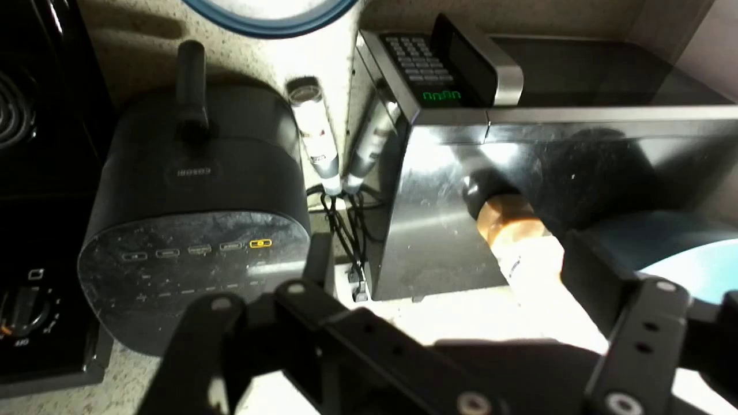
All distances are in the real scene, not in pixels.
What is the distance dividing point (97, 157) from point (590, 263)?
0.671m

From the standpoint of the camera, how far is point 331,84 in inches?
26.89

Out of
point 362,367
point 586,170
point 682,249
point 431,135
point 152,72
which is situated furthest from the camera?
point 152,72

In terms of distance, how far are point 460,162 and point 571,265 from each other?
0.337 meters

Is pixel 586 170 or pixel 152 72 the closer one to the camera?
pixel 586 170

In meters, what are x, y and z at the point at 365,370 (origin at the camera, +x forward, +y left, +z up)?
(0.083, 0.001, -0.032)

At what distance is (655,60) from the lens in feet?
2.209

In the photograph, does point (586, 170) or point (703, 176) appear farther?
point (703, 176)

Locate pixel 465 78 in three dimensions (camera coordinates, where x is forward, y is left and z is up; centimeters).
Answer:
(50.7, -11.3, 15.6)

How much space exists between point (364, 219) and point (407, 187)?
20.7 centimetres

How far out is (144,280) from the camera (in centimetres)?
47.6

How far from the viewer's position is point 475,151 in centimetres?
47.5

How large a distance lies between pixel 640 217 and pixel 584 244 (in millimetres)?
530

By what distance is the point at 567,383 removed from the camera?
8.5 cm

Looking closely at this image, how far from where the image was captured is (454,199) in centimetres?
52.1

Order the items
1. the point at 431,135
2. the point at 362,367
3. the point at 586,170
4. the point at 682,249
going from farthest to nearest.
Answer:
1. the point at 586,170
2. the point at 682,249
3. the point at 431,135
4. the point at 362,367

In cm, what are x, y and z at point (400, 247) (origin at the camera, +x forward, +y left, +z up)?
(56.6, -3.9, -5.2)

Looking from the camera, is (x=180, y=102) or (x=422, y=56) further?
(x=422, y=56)

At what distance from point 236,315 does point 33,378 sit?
0.531m

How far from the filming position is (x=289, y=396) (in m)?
0.603

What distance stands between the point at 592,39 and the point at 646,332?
754 millimetres

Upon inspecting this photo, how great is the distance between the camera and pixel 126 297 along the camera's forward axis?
0.486 meters

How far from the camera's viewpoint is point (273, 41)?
0.614 meters
